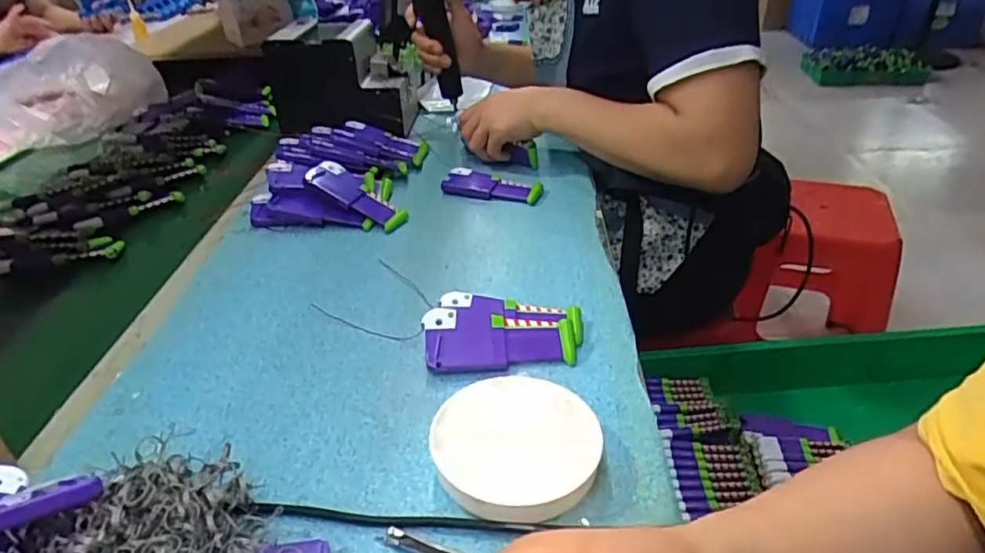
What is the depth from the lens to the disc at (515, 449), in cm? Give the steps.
Edges: (428, 449), (603, 449)
Actual size parallel to the image plane: about 11.4 cm
Size in pixels = 603 - 428 = 175 px
Focal length: about 610 px
Depth = focal length * actual size / size in pixels = 610 * 11.4 / 175 = 39.7 cm
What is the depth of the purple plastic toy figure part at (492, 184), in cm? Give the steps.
Edges: (443, 178), (543, 195)
Actual size parallel to the image plane: about 12.4 cm
Size in pixels = sqrt((543 - 443)^2 + (195 - 178)^2) = 101 px
Depth = focal length * actual size / size in pixels = 610 * 12.4 / 101 = 74.9 cm
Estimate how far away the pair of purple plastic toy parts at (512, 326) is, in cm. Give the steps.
Edges: (422, 331), (583, 331)
Actual size parallel to the image plane: about 13.3 cm
Size in pixels = 583 - 422 = 161 px
Depth = focal length * actual size / size in pixels = 610 * 13.3 / 161 = 50.4 cm
